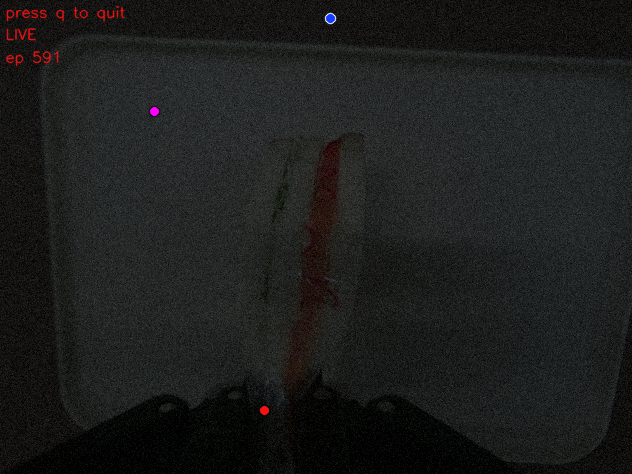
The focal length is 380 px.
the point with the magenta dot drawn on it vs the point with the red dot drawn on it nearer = the point with the red dot drawn on it
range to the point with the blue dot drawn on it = 234 mm
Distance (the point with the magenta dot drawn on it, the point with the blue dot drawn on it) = 125 mm
